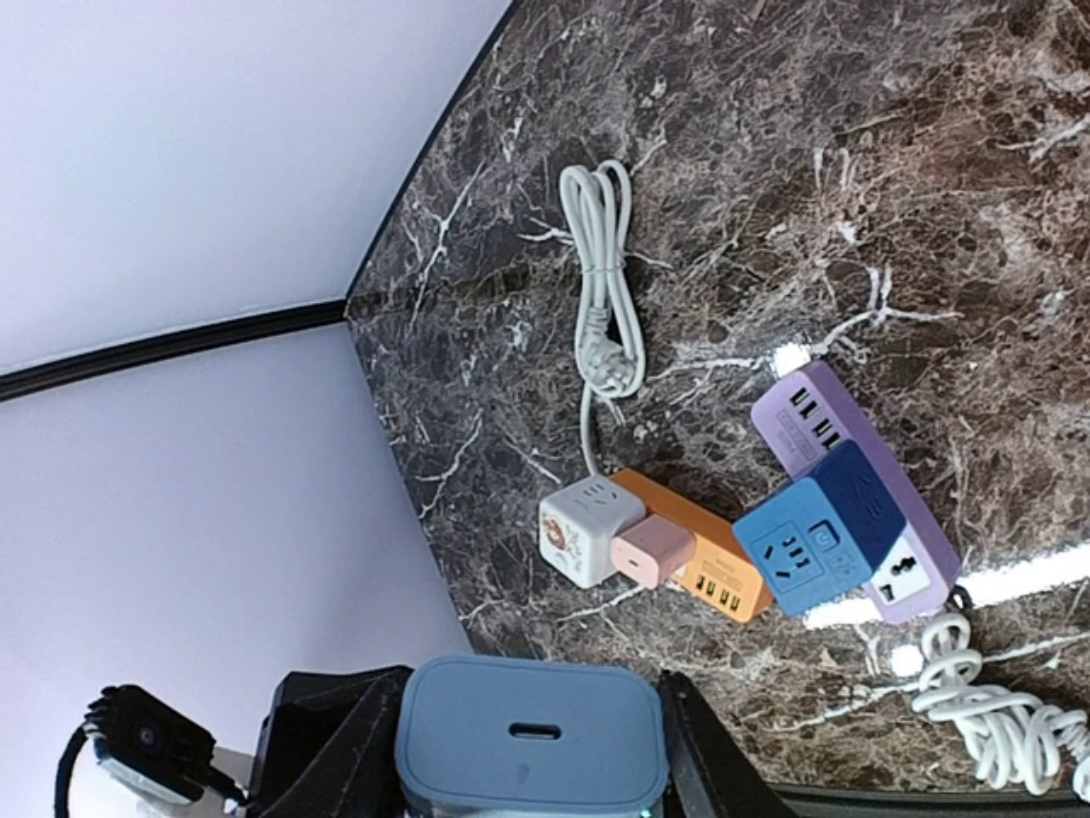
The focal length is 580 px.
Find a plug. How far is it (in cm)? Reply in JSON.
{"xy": [591, 510], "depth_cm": 40.1}
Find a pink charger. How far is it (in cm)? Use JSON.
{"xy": [656, 546], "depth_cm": 37.4}
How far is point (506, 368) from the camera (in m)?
0.571
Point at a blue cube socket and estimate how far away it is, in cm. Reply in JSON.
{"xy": [820, 537], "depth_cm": 24.2}
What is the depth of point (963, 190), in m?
0.222
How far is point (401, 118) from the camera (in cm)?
56.5
